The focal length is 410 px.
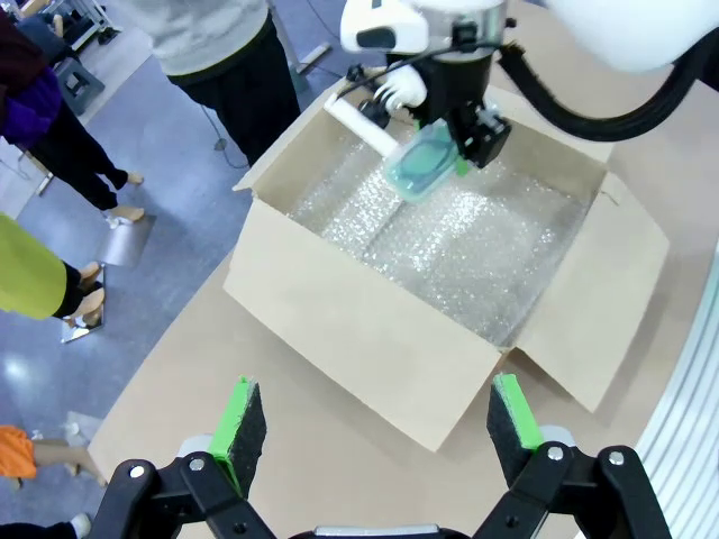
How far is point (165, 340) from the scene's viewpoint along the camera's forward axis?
0.546 metres

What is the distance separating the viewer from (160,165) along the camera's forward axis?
78.03 inches

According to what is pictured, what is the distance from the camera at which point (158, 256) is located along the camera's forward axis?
5.663 ft

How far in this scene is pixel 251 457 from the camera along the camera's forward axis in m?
0.113

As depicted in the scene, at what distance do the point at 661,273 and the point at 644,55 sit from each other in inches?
15.50

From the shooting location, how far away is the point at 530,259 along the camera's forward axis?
1.562 ft

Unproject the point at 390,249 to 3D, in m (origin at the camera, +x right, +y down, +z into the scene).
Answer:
(0.040, -0.033, 0.523)

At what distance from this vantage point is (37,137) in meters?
1.169

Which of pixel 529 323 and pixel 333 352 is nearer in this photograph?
pixel 529 323

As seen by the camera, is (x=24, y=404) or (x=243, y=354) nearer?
(x=243, y=354)

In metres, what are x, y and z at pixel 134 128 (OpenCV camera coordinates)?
(-1.433, -0.938, 2.208)

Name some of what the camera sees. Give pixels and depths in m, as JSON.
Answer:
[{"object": "bubble wrap", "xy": [473, 241], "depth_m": 0.503}]

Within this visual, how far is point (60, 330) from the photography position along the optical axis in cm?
171.9

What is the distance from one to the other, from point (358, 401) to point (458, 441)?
0.125 m

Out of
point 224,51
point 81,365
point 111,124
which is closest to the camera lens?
point 224,51

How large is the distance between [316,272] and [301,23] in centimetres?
244.9

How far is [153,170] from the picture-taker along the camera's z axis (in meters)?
1.985

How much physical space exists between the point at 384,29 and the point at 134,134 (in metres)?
2.492
